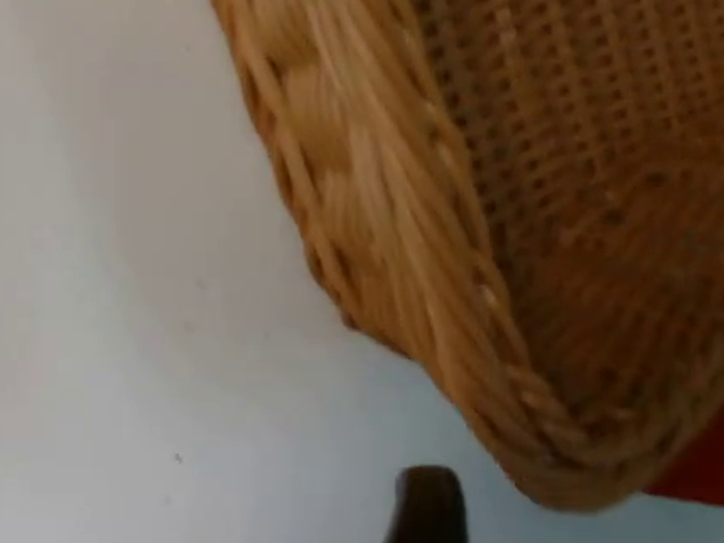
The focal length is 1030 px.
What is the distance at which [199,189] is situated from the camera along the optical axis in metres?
0.220

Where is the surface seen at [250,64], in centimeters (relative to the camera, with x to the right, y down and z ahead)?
(-2.3, -4.3, 21.5)

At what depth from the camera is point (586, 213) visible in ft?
0.935

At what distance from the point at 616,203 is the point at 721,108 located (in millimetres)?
67

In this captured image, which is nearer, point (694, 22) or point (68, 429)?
point (68, 429)

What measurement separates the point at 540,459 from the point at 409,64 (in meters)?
0.072

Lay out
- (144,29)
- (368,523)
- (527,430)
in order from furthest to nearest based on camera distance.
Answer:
(368,523), (144,29), (527,430)

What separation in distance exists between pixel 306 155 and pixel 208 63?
0.032m

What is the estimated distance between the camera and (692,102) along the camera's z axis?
32.2 centimetres

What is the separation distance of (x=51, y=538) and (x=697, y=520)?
0.744ft

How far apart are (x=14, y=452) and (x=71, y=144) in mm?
59

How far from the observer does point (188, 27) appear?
21.9 cm

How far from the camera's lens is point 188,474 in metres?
0.216

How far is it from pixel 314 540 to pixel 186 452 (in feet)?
0.136

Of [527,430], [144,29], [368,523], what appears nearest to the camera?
[527,430]

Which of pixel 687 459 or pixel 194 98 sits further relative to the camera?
pixel 687 459

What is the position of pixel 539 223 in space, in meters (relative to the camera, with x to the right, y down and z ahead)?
(0.048, -0.013, 0.277)

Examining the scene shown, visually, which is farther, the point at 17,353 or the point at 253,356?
the point at 253,356

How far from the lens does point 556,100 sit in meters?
0.283

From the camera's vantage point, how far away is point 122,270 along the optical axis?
0.680 feet

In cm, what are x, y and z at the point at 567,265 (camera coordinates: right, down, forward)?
(5.3, -0.2, 26.5)

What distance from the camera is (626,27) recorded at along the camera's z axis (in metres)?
0.304

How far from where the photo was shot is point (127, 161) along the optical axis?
0.209 meters
